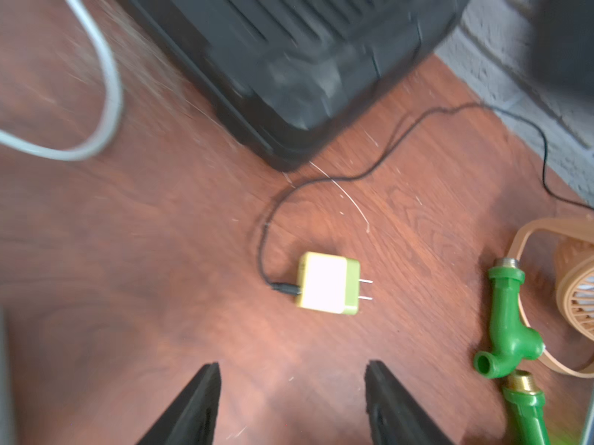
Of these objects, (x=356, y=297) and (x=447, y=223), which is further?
(x=447, y=223)

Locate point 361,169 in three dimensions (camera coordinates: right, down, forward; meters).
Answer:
(0.065, -0.050, 0.252)

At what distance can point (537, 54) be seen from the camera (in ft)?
1.058

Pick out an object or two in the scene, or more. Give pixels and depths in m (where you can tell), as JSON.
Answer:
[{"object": "thin black cable", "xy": [387, 157]}, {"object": "black case", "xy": [310, 77], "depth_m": 0.167}, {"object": "yellow plug", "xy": [330, 283], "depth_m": 0.200}]

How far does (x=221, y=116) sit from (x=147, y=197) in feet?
0.283

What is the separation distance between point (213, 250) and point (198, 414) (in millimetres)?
133

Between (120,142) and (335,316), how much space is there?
0.716 ft

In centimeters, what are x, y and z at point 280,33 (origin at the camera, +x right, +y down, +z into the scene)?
(-1.1, -12.1, 17.1)

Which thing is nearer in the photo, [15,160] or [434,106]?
[15,160]

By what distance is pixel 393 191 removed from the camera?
0.839 ft

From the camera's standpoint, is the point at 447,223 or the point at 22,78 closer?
the point at 22,78

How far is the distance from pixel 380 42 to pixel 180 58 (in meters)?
0.152

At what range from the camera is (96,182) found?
0.187 metres

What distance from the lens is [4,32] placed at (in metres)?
0.197

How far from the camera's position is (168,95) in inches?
8.52

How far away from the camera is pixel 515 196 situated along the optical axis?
0.303 m

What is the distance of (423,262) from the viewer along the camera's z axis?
0.246 metres

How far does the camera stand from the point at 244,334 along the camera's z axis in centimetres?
18.7
